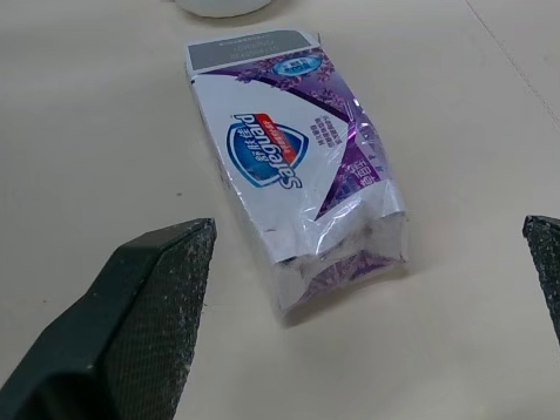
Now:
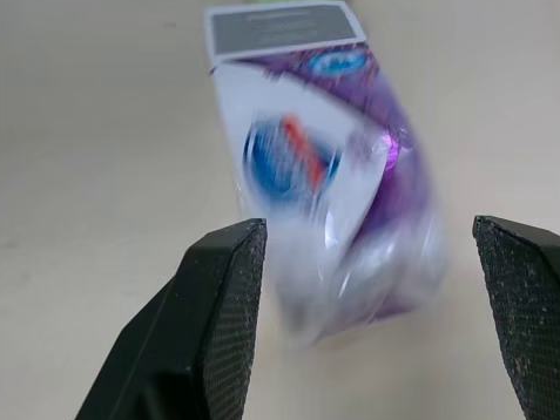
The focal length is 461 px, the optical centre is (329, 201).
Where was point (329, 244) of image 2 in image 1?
[310, 216]
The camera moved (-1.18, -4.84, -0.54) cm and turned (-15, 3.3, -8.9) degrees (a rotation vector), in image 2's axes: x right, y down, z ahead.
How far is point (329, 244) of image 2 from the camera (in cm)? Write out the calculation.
In image 1: (310, 216)
Lens distortion: small
Without the rotation = (310, 216) rotated by (15, -3.3, 8.9) degrees = (290, 88)
Disparity in y = 88 - 244 = -156 px
Pixels from centre = 88 - 201 = -113 px
Depth = (focal length * move down - pixels from centre * move ahead) / disparity = (461 * (-4.84) - (-113) * (-0.54)) / (-156) = (-2231.24 - 61.02) / (-156) = -2292.26 / (-156) = 14.7 cm
